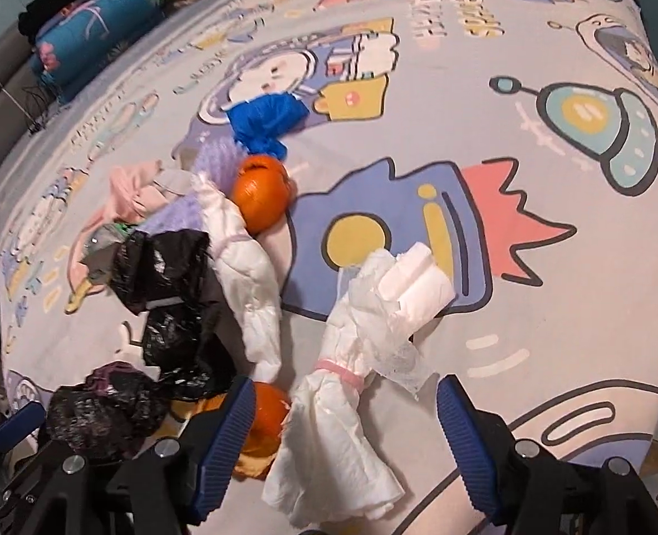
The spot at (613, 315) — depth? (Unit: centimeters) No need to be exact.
14 centimeters.
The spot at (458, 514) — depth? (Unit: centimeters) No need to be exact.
12 centimeters.
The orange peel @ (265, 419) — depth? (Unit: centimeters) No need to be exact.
15 centimeters.
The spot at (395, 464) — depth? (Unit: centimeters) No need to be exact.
14 centimeters.
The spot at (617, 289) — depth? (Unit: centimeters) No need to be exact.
15 centimeters.
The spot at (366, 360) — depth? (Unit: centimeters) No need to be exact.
15 centimeters.
